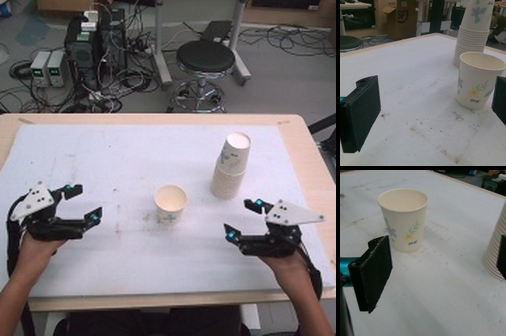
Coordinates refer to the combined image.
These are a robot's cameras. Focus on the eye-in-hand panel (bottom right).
How much jaw opening does the cup at 404,218 require in inches?
Somewhere near 2.2 in.
Guess the length of the cup at 404,218. Use inches.
Somewhere around 3.9 in.
